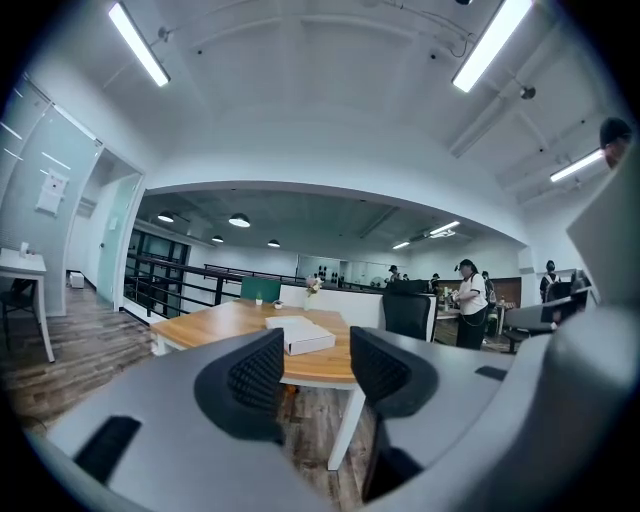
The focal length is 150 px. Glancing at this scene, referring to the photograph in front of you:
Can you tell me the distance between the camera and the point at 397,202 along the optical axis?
69.42 inches

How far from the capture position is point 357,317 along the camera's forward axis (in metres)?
1.425

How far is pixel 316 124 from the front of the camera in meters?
1.795

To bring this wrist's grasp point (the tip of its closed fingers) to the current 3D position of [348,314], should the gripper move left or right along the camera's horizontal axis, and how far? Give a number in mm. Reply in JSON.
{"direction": "right", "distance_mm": 283}

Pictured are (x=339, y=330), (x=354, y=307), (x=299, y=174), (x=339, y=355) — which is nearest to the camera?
(x=339, y=355)

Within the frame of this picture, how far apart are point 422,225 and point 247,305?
589.9 cm

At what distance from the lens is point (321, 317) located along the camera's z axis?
1165 mm

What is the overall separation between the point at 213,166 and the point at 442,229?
18.472 feet

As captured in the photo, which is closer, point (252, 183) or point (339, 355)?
point (339, 355)

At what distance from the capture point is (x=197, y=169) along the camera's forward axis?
5.561 feet

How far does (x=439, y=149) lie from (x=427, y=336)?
9.457 feet

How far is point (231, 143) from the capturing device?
1.754m

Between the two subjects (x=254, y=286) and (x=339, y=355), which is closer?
(x=339, y=355)

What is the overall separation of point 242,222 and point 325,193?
94.51 inches

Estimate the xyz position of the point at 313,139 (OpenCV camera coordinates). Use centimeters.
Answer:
(-7.9, -159.1, 176.8)

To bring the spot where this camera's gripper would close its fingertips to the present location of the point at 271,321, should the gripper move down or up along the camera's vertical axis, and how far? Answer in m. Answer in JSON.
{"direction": "down", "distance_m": 0.302}

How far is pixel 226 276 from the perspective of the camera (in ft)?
5.054

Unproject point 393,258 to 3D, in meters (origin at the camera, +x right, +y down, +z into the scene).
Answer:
(3.151, 0.141, 6.016)

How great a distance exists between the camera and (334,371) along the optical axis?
0.453 meters

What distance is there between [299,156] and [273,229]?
4.544 metres

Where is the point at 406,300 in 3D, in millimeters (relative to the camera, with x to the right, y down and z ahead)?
(885, 461, 1372)

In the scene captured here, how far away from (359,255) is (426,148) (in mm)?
4545

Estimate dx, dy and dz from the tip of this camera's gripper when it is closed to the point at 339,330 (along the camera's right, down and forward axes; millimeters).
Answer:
(121, 428, 788)

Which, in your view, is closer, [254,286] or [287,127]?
[254,286]

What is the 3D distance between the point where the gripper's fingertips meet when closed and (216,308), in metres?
1.152

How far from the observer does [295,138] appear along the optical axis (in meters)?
1.766

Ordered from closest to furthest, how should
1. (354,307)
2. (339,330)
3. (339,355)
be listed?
1. (339,355)
2. (339,330)
3. (354,307)
